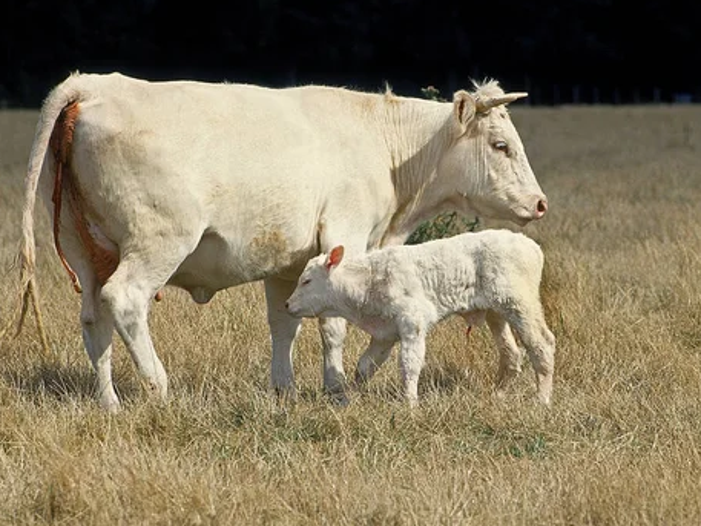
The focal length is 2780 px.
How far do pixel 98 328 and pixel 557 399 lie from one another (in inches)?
91.3

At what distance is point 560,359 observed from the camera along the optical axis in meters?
15.4

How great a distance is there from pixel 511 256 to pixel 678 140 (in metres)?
40.0

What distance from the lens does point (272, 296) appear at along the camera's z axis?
1530cm

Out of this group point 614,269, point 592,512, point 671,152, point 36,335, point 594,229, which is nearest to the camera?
point 592,512

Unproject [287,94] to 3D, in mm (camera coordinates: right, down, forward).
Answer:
(-335, -898, 14828)

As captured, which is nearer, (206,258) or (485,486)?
(485,486)

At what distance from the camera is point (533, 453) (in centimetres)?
1192

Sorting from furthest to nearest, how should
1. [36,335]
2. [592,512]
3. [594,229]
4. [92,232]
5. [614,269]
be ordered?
[594,229], [614,269], [36,335], [92,232], [592,512]

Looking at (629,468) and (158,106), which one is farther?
(158,106)

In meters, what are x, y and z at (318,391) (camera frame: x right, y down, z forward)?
(-0.16, 0.65, 14.13)

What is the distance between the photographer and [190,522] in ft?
32.7

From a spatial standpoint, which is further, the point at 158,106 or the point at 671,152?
the point at 671,152

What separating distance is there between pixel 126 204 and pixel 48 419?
44.6 inches

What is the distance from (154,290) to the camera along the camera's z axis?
13.0 metres

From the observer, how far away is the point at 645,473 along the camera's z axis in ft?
35.6

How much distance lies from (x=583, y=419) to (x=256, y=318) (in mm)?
4879

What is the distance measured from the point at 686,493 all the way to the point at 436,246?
3811 millimetres

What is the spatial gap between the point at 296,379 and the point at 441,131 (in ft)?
5.41

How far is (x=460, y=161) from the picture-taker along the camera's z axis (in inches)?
619

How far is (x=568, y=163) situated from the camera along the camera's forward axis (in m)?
43.8

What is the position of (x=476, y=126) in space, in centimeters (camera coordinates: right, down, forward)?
(71, -77, 1567)

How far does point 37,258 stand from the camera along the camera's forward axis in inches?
881
